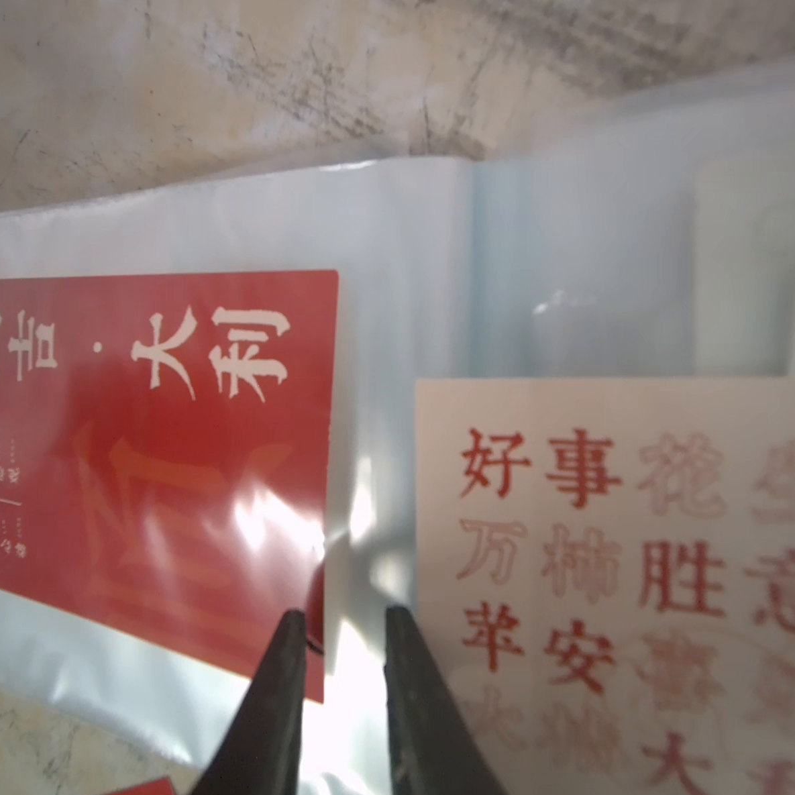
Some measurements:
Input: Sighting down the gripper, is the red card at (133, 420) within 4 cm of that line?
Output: nope
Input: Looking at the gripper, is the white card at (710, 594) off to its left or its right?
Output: Should be right.
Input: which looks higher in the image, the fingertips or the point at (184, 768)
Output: In the image, the fingertips appear higher than the point at (184, 768).
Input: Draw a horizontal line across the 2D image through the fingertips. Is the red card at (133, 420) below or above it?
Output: In the 2D image, the red card at (133, 420) is above the fingertips.
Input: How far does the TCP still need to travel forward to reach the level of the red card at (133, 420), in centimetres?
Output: 4.2 cm in the pointing direction.
